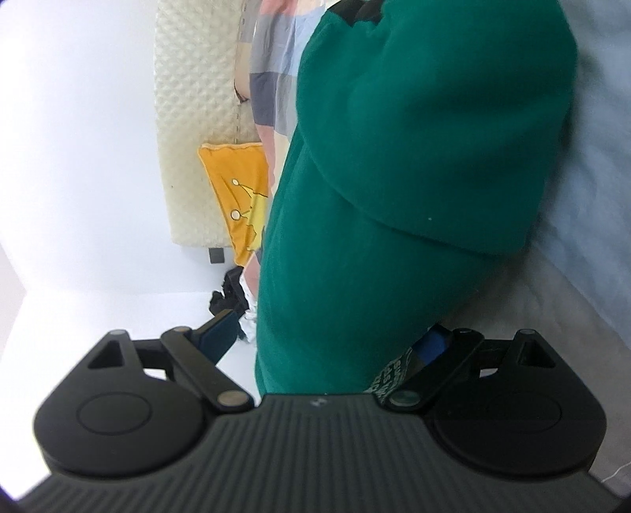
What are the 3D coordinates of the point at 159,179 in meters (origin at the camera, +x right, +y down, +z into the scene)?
(-0.796, -0.329, 1.256)

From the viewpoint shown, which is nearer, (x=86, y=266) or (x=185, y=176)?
(x=185, y=176)

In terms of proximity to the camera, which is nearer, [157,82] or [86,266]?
[157,82]

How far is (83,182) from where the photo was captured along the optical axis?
111.6 cm

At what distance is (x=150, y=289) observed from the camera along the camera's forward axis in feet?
5.526

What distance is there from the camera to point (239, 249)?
136.6 cm

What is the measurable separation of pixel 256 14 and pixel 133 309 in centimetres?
177.3

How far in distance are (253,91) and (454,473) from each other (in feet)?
3.002

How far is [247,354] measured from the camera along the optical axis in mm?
1554

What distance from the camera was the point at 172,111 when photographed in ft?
3.313

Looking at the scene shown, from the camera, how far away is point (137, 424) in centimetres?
4.1

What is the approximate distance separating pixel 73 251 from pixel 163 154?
3.128 feet

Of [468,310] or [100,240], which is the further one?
[100,240]

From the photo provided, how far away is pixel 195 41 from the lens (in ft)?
2.747

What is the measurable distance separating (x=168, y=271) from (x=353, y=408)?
1865 millimetres

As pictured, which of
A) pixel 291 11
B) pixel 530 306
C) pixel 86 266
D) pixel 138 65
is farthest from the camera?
pixel 86 266

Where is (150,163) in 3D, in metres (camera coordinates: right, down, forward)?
(-0.815, -0.398, 1.183)

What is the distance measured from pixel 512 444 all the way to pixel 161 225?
1.671 m

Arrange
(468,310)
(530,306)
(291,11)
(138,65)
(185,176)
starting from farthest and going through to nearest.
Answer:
(185,176)
(138,65)
(291,11)
(468,310)
(530,306)

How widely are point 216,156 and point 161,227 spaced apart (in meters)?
0.633

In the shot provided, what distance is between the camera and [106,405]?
4.3 cm

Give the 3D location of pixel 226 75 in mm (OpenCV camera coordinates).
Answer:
(-369, -671, 957)

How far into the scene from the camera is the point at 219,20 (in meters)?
0.800
